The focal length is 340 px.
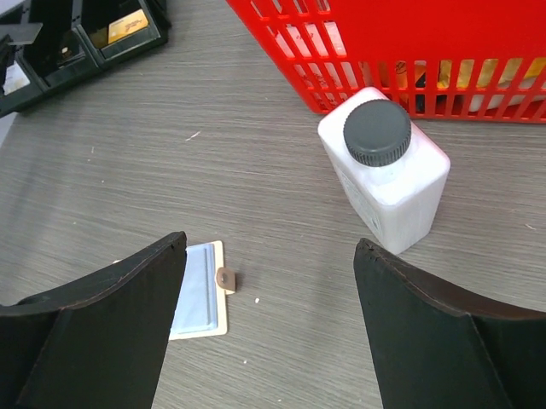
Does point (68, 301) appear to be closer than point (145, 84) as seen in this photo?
Yes

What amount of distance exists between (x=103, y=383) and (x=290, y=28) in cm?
26.0

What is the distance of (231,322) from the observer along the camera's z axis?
357 mm

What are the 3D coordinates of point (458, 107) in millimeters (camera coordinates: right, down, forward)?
(175, -92, 314)

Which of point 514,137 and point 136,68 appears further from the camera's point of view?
point 136,68

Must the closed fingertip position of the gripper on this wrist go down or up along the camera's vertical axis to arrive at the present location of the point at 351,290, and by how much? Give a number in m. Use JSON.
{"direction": "down", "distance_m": 0.067}

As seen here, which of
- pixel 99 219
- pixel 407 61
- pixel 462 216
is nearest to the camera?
pixel 407 61

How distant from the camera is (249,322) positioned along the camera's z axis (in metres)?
0.351

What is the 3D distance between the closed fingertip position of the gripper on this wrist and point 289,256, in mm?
213

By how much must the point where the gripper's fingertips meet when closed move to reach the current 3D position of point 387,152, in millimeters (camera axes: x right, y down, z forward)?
(61, -45, 22)

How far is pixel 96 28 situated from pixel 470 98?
55.1 cm

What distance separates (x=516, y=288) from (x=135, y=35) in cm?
57.9

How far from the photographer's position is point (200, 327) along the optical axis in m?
0.359

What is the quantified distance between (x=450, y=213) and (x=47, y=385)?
1.078 ft

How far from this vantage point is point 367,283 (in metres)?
0.129

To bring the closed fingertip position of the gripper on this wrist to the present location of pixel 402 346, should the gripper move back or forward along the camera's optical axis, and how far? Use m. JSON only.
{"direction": "back", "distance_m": 0.055}

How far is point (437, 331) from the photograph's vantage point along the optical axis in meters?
0.074

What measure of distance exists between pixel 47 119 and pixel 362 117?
24.17 inches

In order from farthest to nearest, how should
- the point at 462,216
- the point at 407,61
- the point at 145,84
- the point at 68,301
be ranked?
the point at 145,84, the point at 462,216, the point at 407,61, the point at 68,301

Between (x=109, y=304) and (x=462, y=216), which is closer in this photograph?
(x=109, y=304)

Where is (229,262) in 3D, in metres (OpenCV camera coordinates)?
(-0.051, 0.066, 0.380)

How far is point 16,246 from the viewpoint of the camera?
0.513 meters

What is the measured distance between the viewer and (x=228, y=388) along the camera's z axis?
13.28 inches

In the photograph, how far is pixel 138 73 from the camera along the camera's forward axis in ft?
1.761

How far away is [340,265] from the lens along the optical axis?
0.336 meters

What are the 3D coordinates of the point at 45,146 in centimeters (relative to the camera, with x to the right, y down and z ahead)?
(-39.0, -9.8, 56.4)

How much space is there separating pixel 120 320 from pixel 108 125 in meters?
0.512
